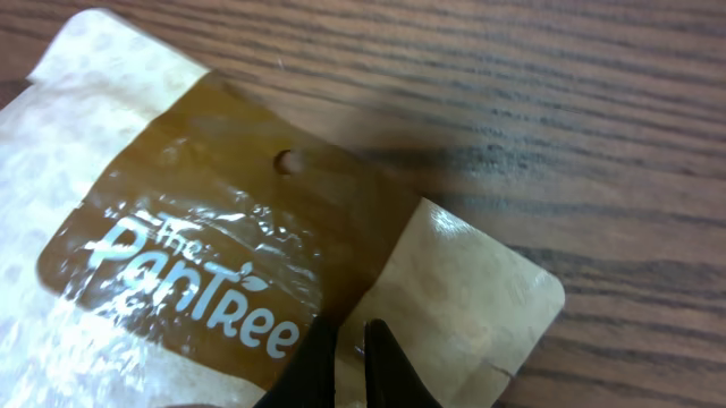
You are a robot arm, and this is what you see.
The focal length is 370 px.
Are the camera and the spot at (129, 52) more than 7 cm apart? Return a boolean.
true
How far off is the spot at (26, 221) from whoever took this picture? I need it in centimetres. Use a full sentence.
The distance between the camera and the spot at (26, 221) comes out to 9.8 cm.
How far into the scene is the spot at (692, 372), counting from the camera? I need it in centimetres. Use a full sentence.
From where the picture was taken, the spot at (692, 372) is about 8.9 cm away.
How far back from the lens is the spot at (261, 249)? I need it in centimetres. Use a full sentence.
The depth of the spot at (261, 249) is 9.4 cm.
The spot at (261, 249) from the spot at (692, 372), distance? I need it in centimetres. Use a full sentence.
A straight line from the spot at (261, 249) to the spot at (692, 372) would be 11.0 cm long.
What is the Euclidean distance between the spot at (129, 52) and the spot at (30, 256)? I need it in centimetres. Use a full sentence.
The distance of the spot at (129, 52) from the spot at (30, 256) is about 6.3 cm.
